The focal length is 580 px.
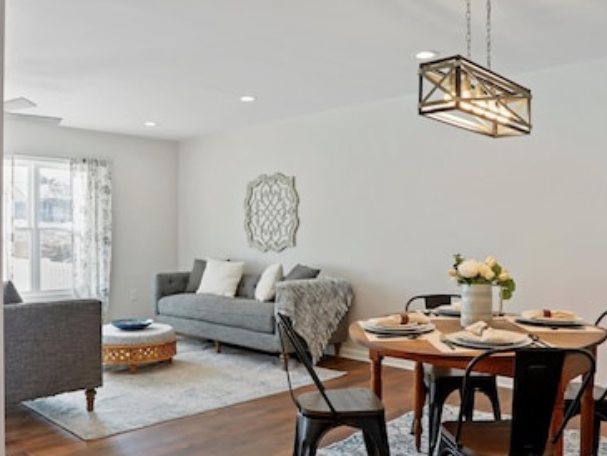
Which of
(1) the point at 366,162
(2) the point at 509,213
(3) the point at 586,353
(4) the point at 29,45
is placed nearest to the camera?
(3) the point at 586,353

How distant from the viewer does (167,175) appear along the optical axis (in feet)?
26.0

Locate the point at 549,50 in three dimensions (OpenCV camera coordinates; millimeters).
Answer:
(1701, -1223, 4133)

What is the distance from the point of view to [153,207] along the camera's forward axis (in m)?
7.79

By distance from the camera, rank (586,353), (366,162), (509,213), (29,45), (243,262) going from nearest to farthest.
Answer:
(586,353), (29,45), (509,213), (366,162), (243,262)

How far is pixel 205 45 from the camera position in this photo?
3982 mm

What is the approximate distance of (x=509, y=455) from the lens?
6.73 ft

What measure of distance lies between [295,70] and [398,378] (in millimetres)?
2716

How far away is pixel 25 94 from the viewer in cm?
526

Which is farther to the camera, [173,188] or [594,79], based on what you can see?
[173,188]

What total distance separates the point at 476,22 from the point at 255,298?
3.78m

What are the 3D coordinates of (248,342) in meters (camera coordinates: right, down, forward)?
(-0.54, 1.11, 5.59)

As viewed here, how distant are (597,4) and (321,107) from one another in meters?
3.02

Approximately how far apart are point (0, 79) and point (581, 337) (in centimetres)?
307

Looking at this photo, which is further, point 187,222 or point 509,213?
point 187,222

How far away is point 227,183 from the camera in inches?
287

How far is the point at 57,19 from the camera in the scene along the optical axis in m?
3.47

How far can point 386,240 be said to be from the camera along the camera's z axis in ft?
18.3

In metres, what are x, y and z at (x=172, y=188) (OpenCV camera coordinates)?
(-1.82, -0.53, 7.98)

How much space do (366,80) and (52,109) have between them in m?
3.27

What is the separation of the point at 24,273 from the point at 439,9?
559 centimetres

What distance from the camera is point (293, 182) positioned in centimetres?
643

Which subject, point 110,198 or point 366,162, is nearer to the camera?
point 366,162
